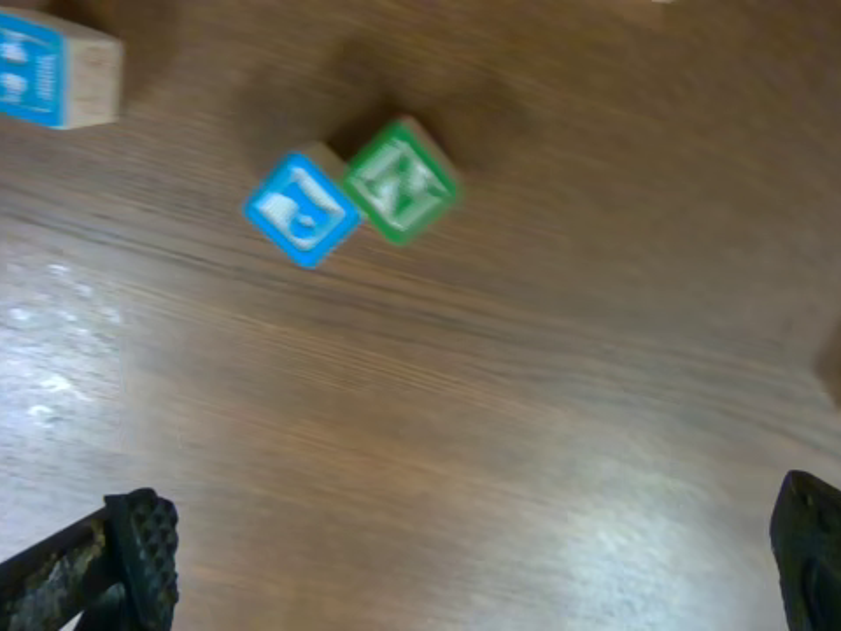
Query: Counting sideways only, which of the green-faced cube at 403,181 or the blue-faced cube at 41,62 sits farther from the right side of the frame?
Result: the blue-faced cube
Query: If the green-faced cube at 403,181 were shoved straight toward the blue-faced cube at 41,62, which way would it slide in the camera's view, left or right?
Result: left
